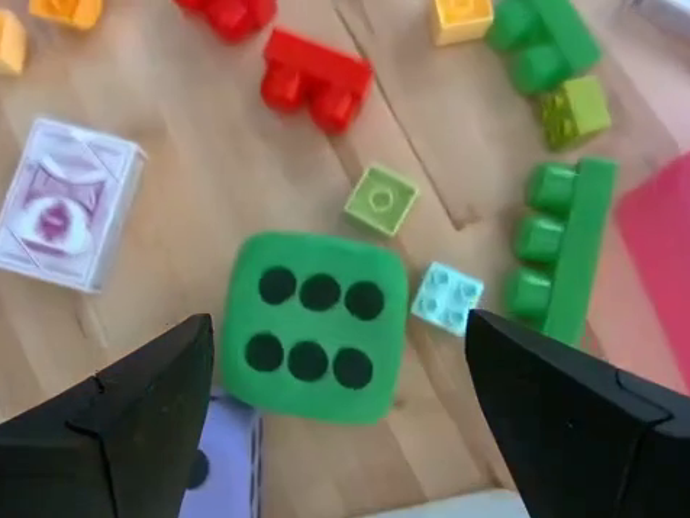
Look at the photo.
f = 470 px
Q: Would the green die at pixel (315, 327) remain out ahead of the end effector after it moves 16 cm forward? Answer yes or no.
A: No.
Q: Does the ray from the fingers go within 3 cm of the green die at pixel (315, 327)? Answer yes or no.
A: No.
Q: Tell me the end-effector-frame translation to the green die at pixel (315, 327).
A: 0.6 cm to the left / 4.3 cm down / 8.4 cm forward.
